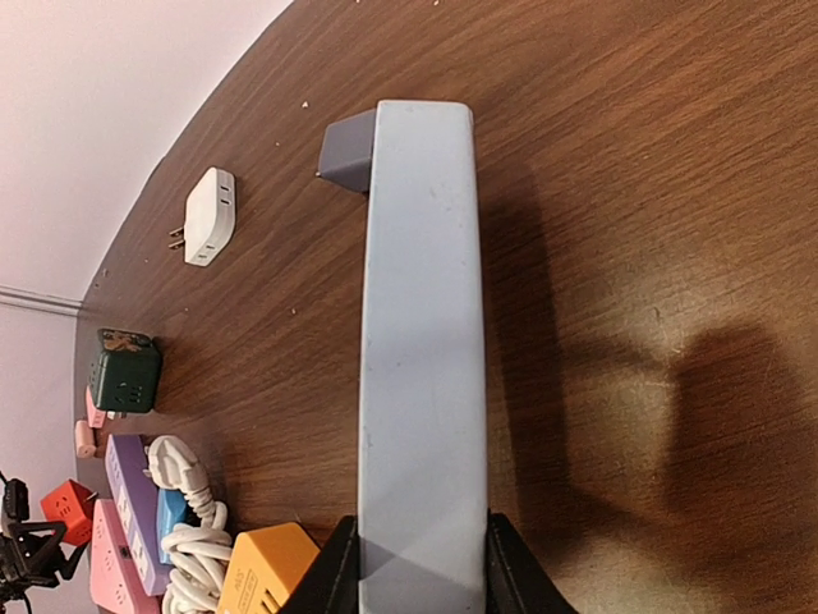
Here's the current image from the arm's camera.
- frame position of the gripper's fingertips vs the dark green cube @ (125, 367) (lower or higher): lower
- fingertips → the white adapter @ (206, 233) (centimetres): 25
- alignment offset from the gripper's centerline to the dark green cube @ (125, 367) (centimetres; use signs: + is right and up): (-24, -8)
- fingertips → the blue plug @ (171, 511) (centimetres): 23
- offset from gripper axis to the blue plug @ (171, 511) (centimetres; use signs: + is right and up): (-16, -13)
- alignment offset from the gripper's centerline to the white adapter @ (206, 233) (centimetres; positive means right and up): (-15, 2)
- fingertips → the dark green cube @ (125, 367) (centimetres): 32
